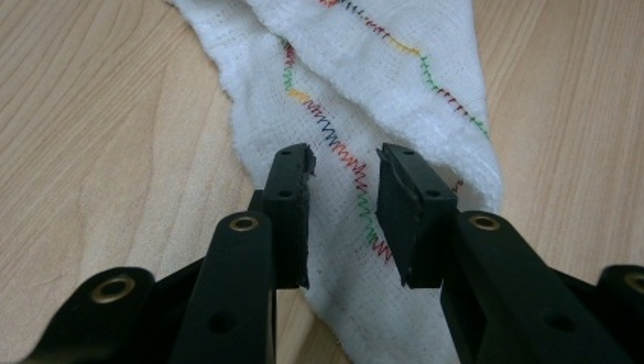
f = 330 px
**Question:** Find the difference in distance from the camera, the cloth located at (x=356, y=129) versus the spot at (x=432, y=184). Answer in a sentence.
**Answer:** From the camera, the cloth located at (x=356, y=129) is more distant than the spot at (x=432, y=184) by 30 mm.

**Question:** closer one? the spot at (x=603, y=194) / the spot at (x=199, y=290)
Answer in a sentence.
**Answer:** Comparing how far the spot at (x=603, y=194) and the spot at (x=199, y=290) are from the camera, the nearer is the spot at (x=199, y=290).

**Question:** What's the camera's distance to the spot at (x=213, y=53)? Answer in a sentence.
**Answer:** Relative to the camera, the spot at (x=213, y=53) sits at a depth of 129 mm.

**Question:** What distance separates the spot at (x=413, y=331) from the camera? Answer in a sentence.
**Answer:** Along the camera's viewing axis, the spot at (x=413, y=331) is 88 mm out.

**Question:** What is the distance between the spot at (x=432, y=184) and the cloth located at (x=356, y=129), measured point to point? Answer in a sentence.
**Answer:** The estimated distance from the cloth located at (x=356, y=129) to the spot at (x=432, y=184) is 37 mm.

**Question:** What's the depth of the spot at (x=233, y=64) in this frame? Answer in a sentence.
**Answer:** Looking through the camera, the spot at (x=233, y=64) is about 128 mm away.

